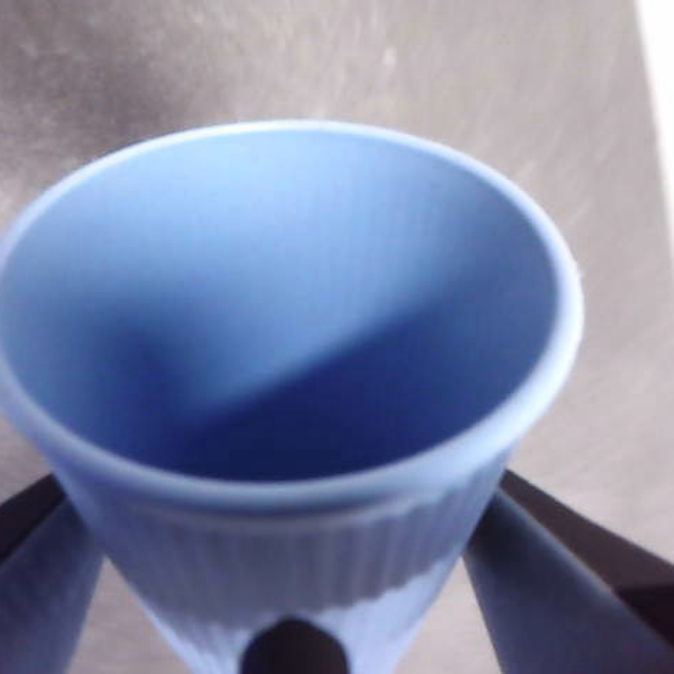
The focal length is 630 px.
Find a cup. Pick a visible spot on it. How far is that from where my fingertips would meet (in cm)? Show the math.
Where the fingertips would meet: at (284, 457), depth ≈ 13.4 cm
Cup: at (274, 351), depth ≈ 13.2 cm
Ahead = object depth − fingertip depth = 13.2 − 13.4 = -0.2 cm
Right of the fingertips ≈ -0.2 cm
Down from the fingertips ≈ -2.2 cm
Straight-line distance = √(ahead² + right² + down²) = √((-0.2)² + (-0.2)² + (-2.2)²) = 2.2 cm
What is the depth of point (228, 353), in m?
0.13
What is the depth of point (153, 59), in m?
0.24
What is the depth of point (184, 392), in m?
0.13
